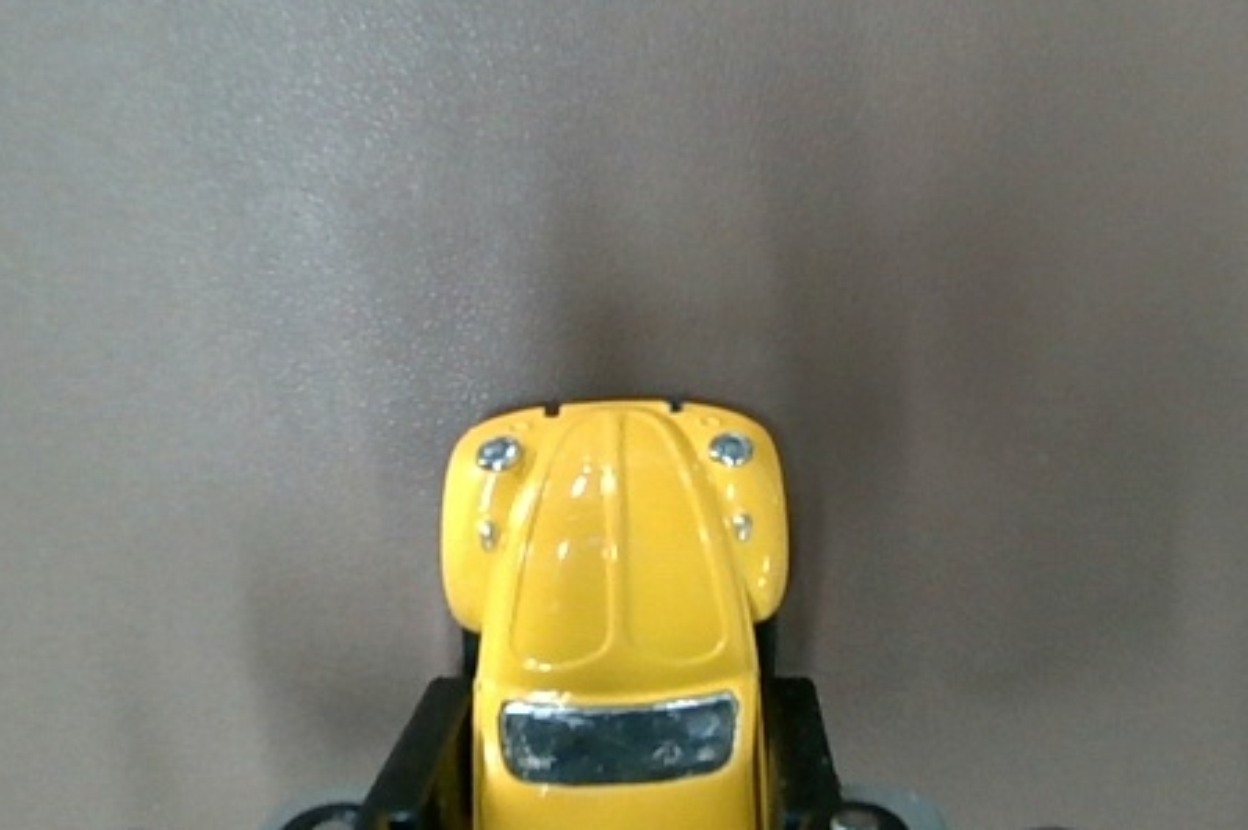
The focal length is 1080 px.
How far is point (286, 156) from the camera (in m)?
0.15
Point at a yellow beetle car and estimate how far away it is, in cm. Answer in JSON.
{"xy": [612, 546], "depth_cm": 13.2}
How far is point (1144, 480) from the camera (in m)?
0.16
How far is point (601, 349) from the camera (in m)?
0.16
